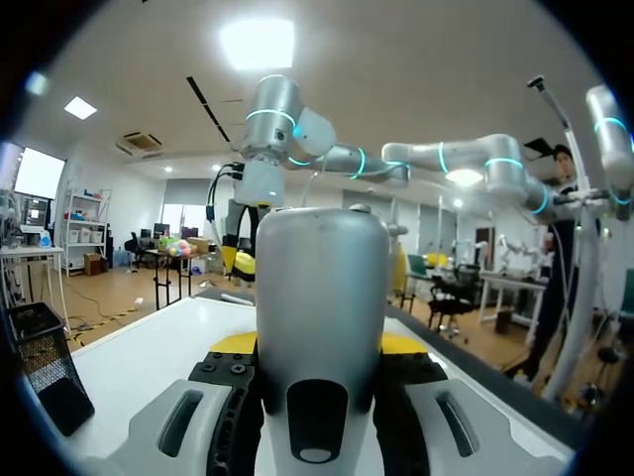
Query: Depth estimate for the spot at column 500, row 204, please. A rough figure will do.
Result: About 373 cm.
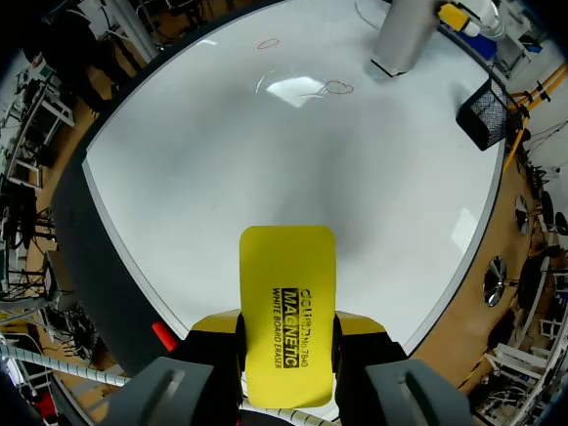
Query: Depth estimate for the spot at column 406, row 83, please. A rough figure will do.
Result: About 23 cm.
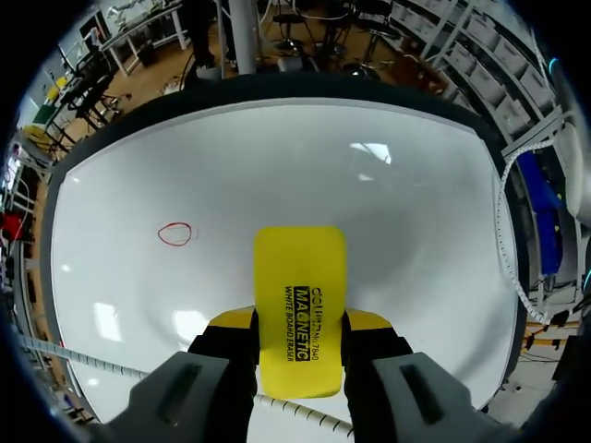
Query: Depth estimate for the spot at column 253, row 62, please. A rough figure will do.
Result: About 69 cm.
